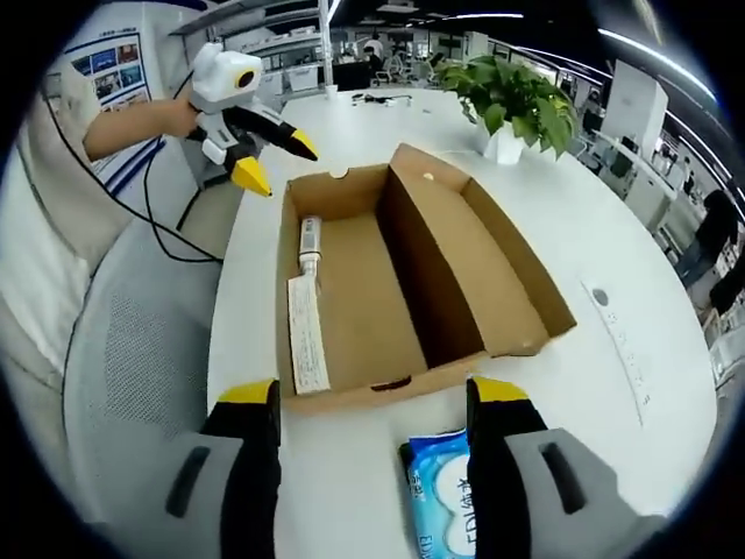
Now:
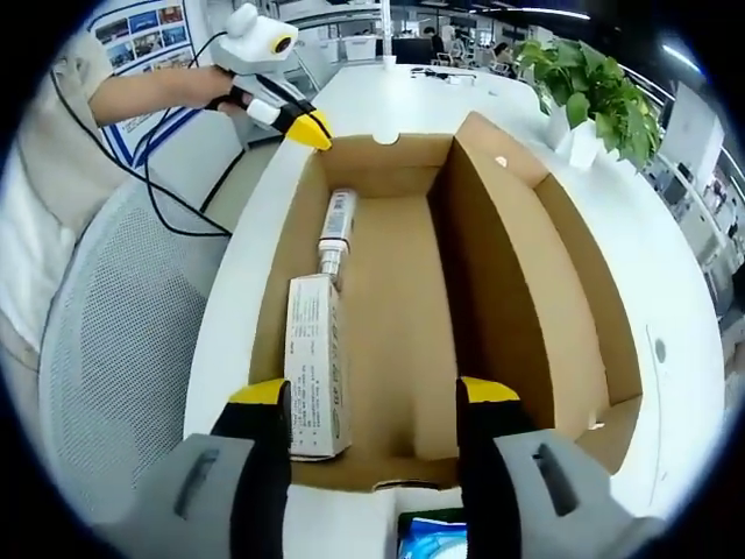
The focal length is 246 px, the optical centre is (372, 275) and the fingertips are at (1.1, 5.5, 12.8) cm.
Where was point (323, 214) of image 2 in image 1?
[298, 236]
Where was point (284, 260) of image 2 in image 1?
[281, 270]
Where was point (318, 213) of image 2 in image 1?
[295, 235]
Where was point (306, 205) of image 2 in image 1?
[288, 230]
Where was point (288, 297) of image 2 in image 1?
[288, 292]
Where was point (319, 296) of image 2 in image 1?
[310, 287]
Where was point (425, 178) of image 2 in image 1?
[371, 199]
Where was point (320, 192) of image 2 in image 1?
[293, 220]
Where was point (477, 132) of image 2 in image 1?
[407, 158]
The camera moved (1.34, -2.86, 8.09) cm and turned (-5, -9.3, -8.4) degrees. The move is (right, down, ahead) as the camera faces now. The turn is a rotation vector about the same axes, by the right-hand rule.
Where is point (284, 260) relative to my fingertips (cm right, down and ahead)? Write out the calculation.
In image 1: (281, 270)
Lens distortion: small
Without the rotation = (281, 270) rotated by (5, 9.3, 8.4) degrees = (327, 239)
Shift in x = 327 - 284 = 43 px
Pixels from centre = 327 - 372 = -45 px
Depth = (focal length * move right - pixels from centre * move ahead) / shift = (246 * 1.34 - (-45) * 8.09) / 43 = (329.64 - (-364.05)) / 43 = 693.69 / 43 = 16.1 cm
Right of the camera ≈ -6.1 cm
Down from the camera ≈ -1.0 cm
From the fingertips = (right, down, depth) - fingertips = (-6.1, -1.0, 16.1) - (1.1, 5.5, 12.8) = (-7.2, -6.5, 3.3) cm
Is that point where the fingertips would close? no
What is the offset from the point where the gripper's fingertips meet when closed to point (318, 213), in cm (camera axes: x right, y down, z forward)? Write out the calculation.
In image 1: (295, 235)
Lens distortion: too large to triangulate
Depth by eye ≈ 23.7 cm
Right of the camera ≈ -5.5 cm
Down from the camera ≈ -6.2 cm
From the fingertips = (right, down, depth) - fingertips = (-5.5, -6.2, 23.7) - (1.1, 5.5, 12.8) = (-6.6, -11.7, 10.9) cm
Is that point where the fingertips would close? no
